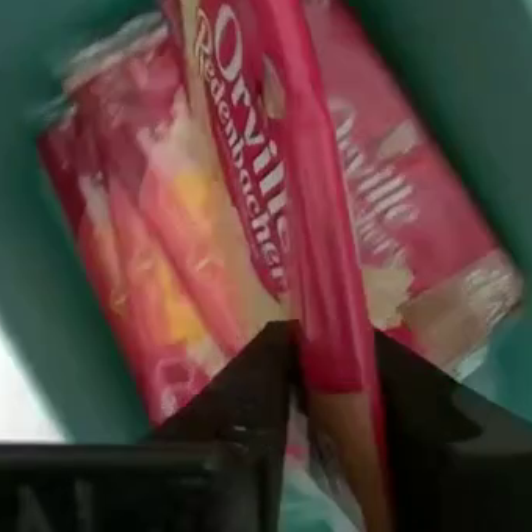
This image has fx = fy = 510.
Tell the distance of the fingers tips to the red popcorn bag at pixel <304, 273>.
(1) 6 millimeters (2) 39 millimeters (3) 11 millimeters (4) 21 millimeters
(2) 39 millimeters
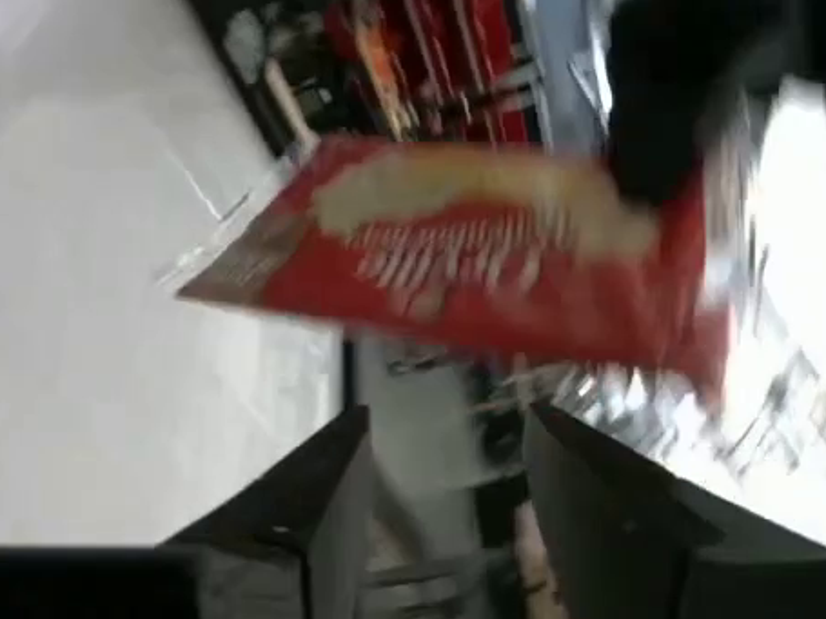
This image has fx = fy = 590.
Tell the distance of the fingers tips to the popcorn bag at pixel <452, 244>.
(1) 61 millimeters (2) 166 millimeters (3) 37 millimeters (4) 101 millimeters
(4) 101 millimeters
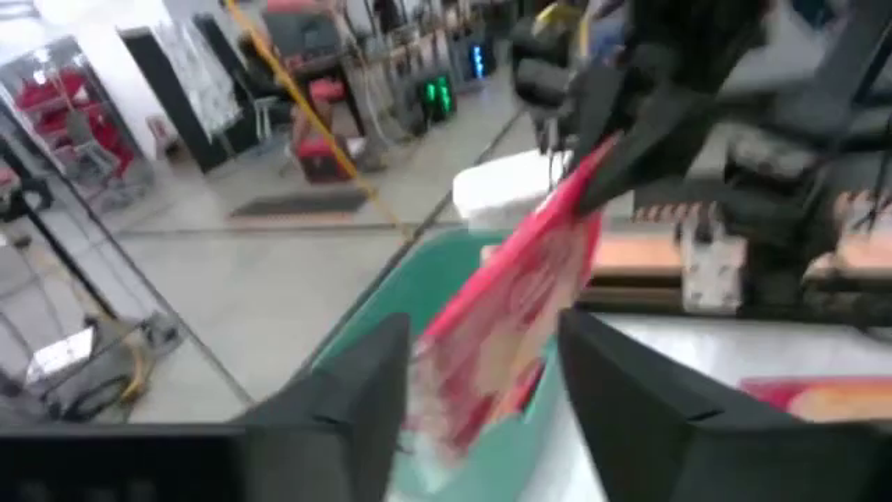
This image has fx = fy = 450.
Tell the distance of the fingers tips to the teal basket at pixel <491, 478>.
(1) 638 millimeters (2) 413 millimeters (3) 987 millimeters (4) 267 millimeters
(4) 267 millimeters
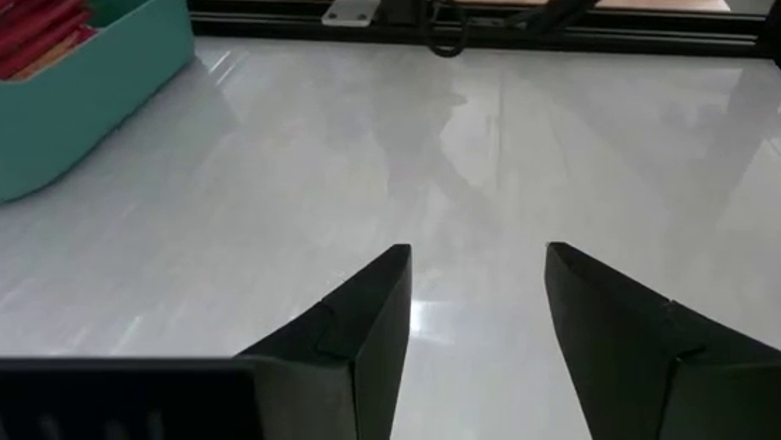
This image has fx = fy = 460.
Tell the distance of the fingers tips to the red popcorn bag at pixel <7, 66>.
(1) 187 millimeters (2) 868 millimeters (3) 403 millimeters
(3) 403 millimeters
